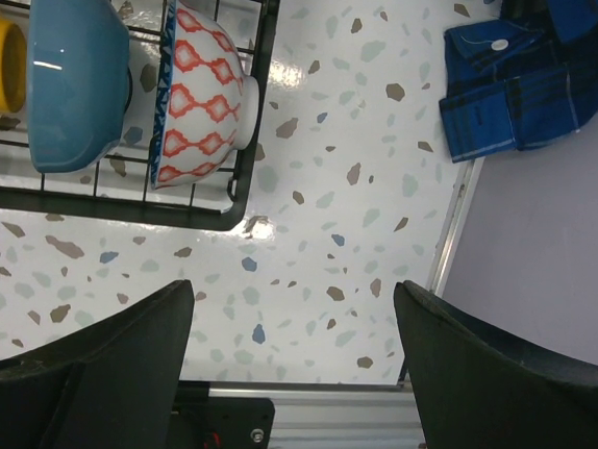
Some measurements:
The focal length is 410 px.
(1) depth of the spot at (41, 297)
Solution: 33.7 cm
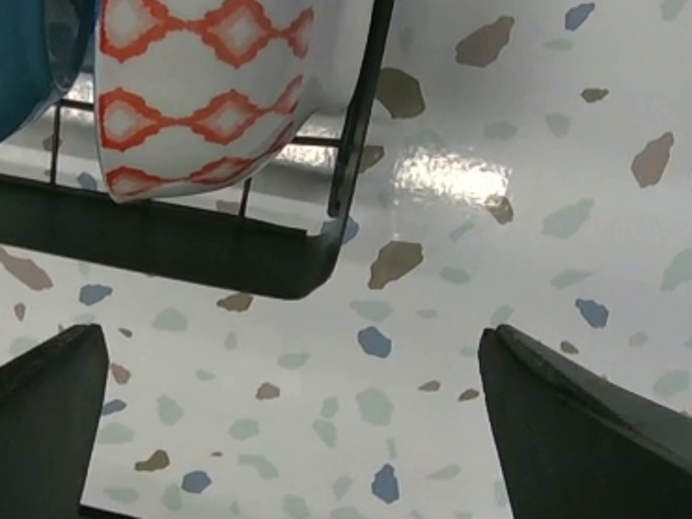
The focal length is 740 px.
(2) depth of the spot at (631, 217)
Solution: 27.9 cm
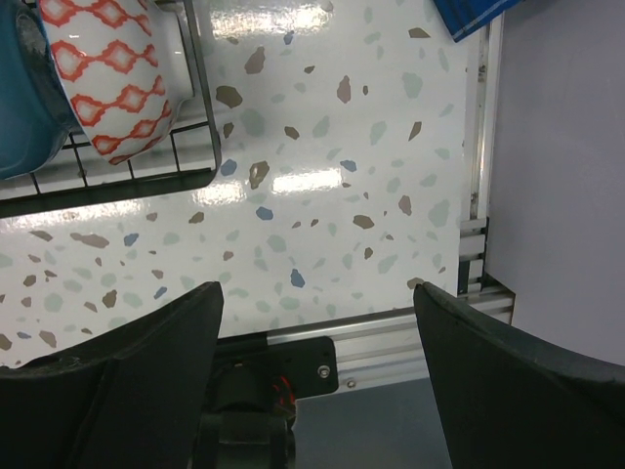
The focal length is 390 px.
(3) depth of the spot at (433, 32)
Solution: 30.9 cm
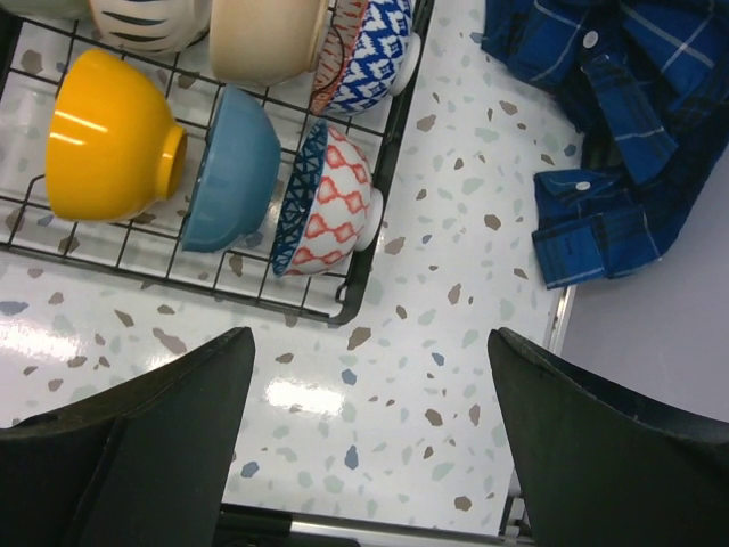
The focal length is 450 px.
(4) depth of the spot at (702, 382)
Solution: 34.8 cm
